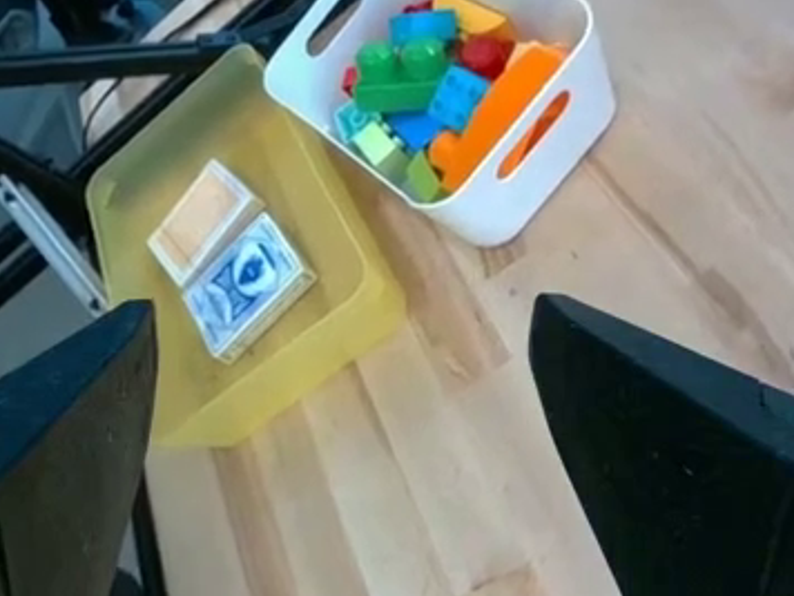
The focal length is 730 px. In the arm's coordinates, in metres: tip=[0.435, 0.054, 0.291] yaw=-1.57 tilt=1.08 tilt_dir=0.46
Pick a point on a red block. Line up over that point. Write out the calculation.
Red block: pixel (485, 52)
Going straight down, the gripper lands at: (761, 542)
Error right in the picture ~ -0.062 m
Error up in the picture ~ 0.278 m
Picture right, in the arm's axes = (cos(yaw), sin(yaw)) = (cos(-1.57), sin(-1.57)) = (0.001, -1.000)
Picture up, in the arm's axes = (-sin(yaw), cos(yaw)) = (1.000, 0.001)
Move = error right * picture right + error up * picture up = -0.062 * (0.001, -1.000) + 0.278 * (1.000, 0.001) = (0.278, 0.062) m
Goal = tip + move = (0.435, 0.054) + (0.278, 0.062) = (0.713, 0.116) m
Length of the move = sqrt(0.278**2 + 0.062**2) = 0.285 m
Already lined up (within 0.02 m)? 0.285 >= 0.02, so no
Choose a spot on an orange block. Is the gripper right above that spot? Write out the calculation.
Orange block: pixel (540, 61)
Going straight down, the gripper lands at: (761, 542)
Error right in the picture ~ -0.021 m
Error up in the picture ~ 0.219 m
Picture right, in the arm's axes = (cos(yaw), sin(yaw)) = (cos(-1.57), sin(-1.57)) = (0.001, -1.000)
Picture up, in the arm's axes = (-sin(yaw), cos(yaw)) = (1.000, 0.001)
Move = error right * picture right + error up * picture up = -0.021 * (0.001, -1.000) + 0.219 * (1.000, 0.001) = (0.219, 0.021) m
Goal = tip + move = (0.435, 0.054) + (0.219, 0.021) = (0.654, 0.075) m
Length of the move = sqrt(0.219**2 + 0.021**2) = 0.220 m
Lined up (within 0.02 m)? 0.220 >= 0.02, so no
